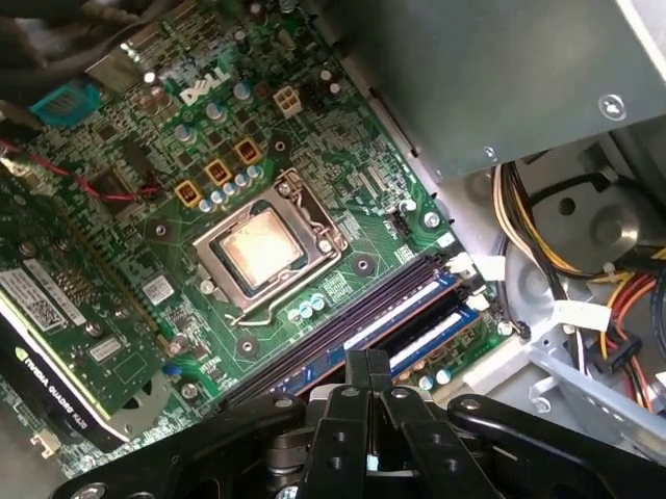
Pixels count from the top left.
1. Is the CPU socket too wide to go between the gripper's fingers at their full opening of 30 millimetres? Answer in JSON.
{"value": true}
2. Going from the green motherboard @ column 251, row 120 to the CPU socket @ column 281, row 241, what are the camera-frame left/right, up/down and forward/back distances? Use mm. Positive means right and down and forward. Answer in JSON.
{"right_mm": 15, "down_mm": 62, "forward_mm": 1}
